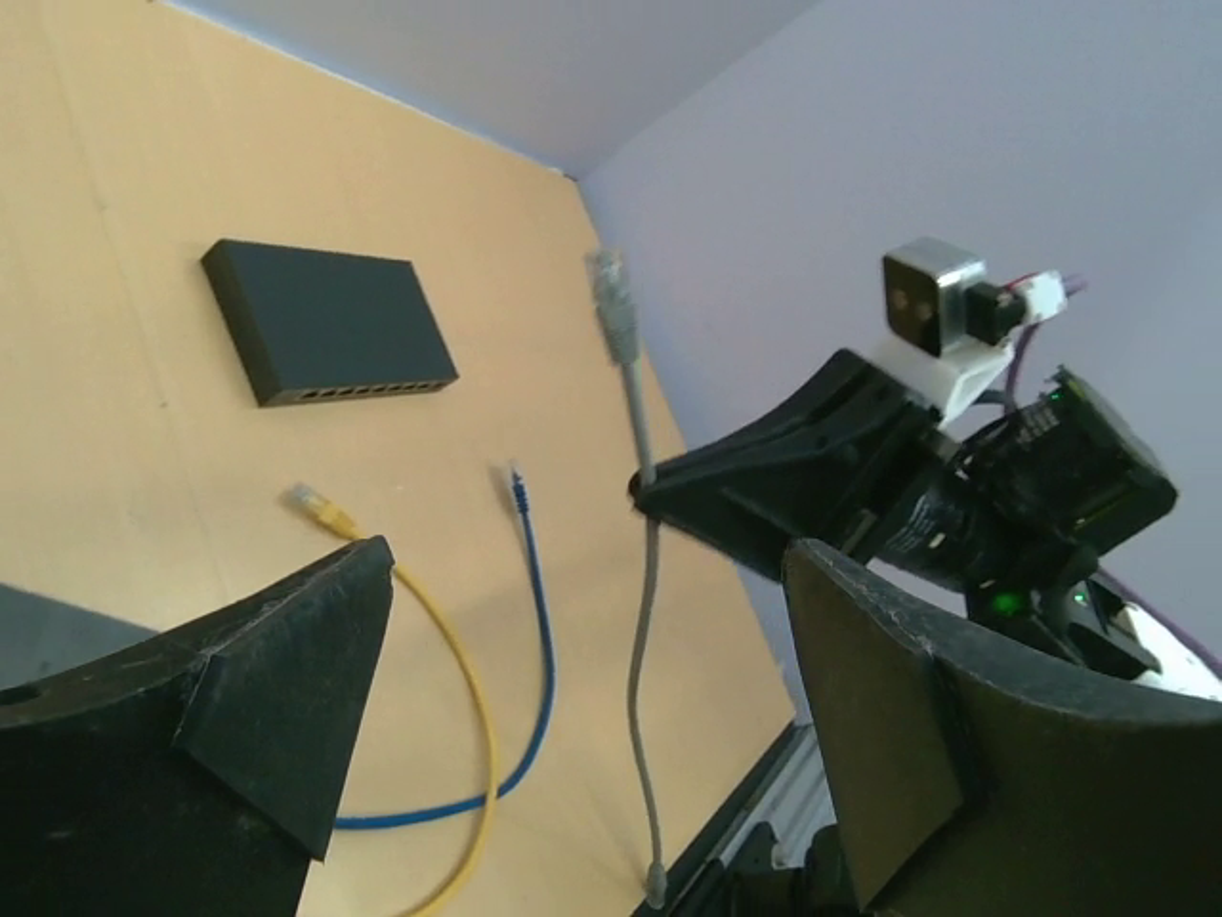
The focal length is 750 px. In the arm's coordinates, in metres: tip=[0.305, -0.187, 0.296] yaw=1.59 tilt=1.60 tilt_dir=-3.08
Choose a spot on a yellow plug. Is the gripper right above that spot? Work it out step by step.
Yellow plug: at (302, 497)
Going straight down, the gripper lands at: (38, 827)
Gap right in the image ~ 0.050 m
Gap up in the image ~ 0.192 m
Image right, in the arm's axes = (cos(yaw), sin(yaw)) = (cos(1.59), sin(1.59)) = (-0.019, 1.000)
Image up, in the arm's axes = (-sin(yaw), cos(yaw)) = (-1.000, -0.019)
Move = gap right * image right + gap up * image up = 0.050 * (-0.019, 1.000) + 0.192 * (-1.000, -0.019) = (-0.193, 0.046) m
New position = tip + move = (0.305, -0.187) + (-0.193, 0.046) = (0.112, -0.141) m
Length of the move = sqrt((-0.193)**2 + 0.046**2) = 0.198 m
Lined up (within 0.02 m)? 0.198 >= 0.02, so no
